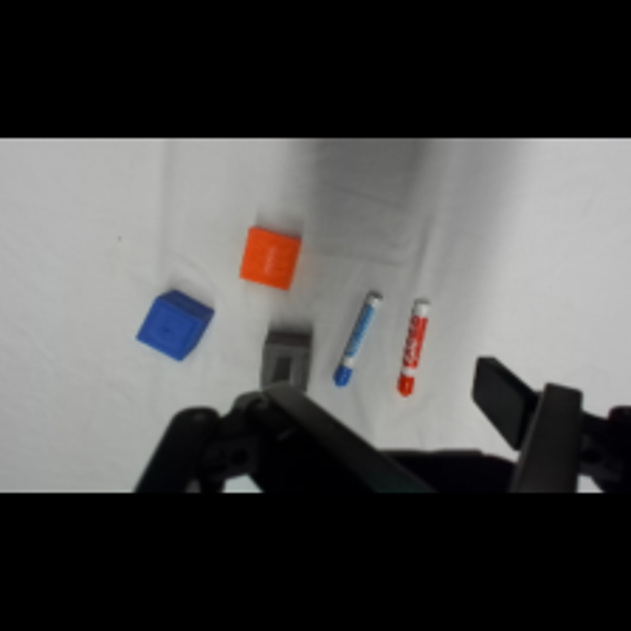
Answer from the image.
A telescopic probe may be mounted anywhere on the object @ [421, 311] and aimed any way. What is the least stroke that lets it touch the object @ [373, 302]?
approximately 43 mm
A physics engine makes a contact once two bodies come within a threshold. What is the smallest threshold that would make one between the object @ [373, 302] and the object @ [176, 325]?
approximately 164 mm
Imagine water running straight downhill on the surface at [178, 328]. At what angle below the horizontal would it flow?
approximately 2°
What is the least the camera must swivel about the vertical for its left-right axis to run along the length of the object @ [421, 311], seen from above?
approximately 81°
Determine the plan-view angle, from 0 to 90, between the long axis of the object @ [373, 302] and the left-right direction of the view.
approximately 69°
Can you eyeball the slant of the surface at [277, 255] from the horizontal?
approximately 1°
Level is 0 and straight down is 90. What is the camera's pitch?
approximately 77°
